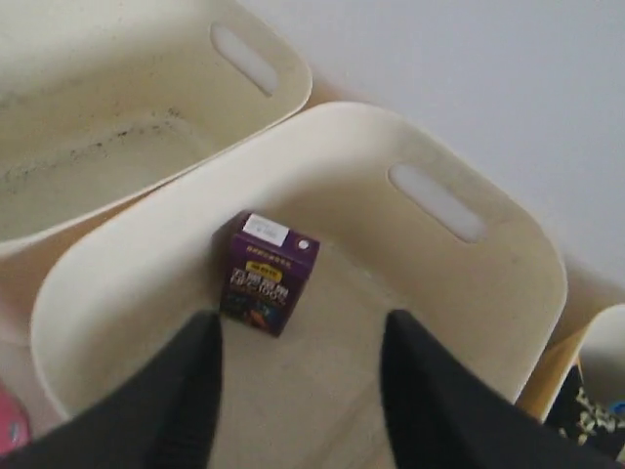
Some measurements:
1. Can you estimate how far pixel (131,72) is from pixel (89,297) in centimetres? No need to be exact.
Around 23 cm.
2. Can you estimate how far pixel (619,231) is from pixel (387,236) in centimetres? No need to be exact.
Around 15 cm.
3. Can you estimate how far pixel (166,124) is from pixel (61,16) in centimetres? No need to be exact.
Around 12 cm.
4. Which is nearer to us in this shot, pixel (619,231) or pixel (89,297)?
Pixel (89,297) is in front.
